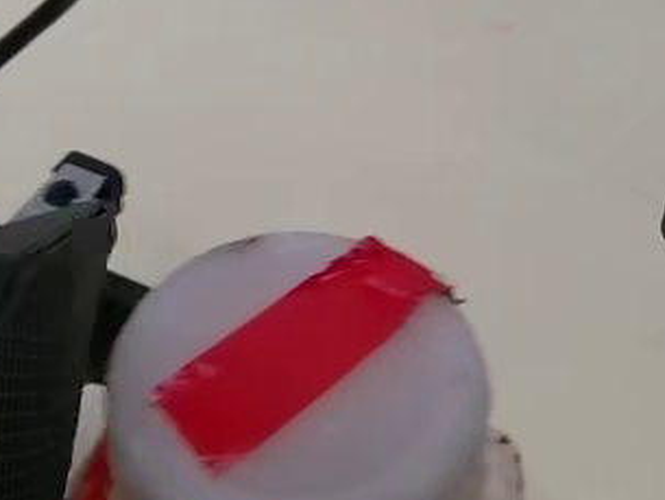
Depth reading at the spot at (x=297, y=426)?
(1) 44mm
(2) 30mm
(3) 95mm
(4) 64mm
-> 3
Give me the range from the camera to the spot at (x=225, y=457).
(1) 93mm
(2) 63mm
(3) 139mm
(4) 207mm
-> 1
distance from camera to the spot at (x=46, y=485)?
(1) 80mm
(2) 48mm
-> 1
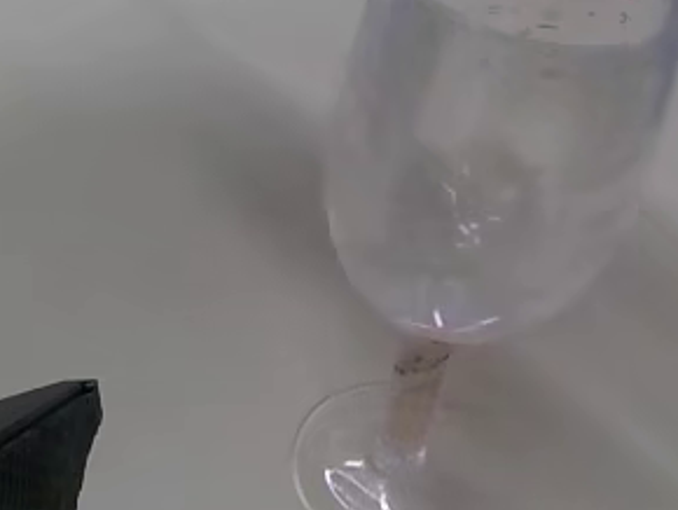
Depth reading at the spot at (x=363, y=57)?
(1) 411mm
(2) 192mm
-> 2
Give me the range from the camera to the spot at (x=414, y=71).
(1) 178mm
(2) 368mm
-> 1
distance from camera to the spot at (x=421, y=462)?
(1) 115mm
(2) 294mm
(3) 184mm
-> 2
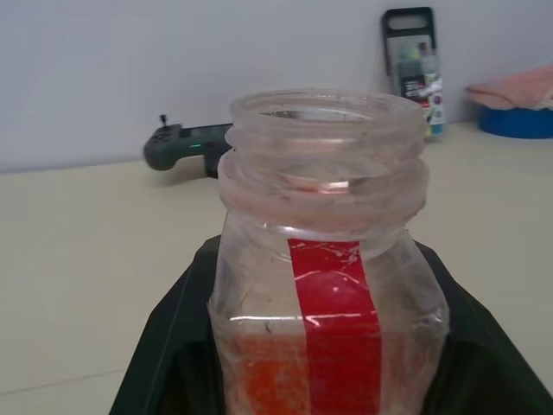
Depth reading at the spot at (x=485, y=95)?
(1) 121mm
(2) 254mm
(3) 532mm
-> 3
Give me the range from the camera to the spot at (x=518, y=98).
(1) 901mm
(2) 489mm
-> 2
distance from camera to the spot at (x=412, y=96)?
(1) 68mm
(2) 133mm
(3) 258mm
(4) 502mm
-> 4
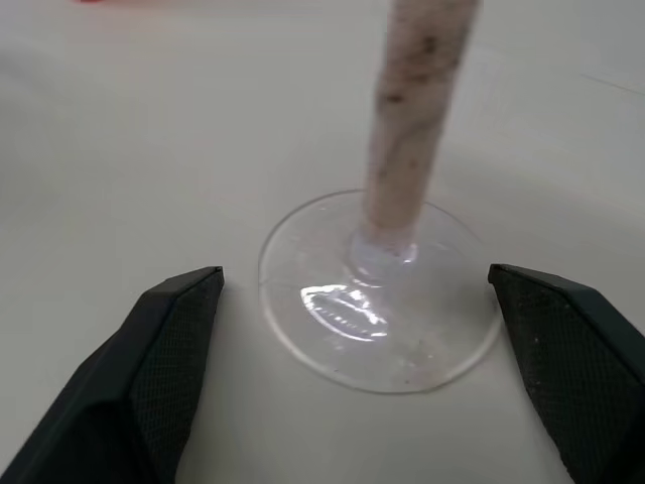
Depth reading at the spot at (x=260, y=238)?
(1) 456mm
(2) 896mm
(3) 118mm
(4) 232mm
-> 3
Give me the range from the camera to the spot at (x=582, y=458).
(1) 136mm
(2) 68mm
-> 2
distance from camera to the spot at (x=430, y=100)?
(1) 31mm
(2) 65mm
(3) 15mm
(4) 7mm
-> 2
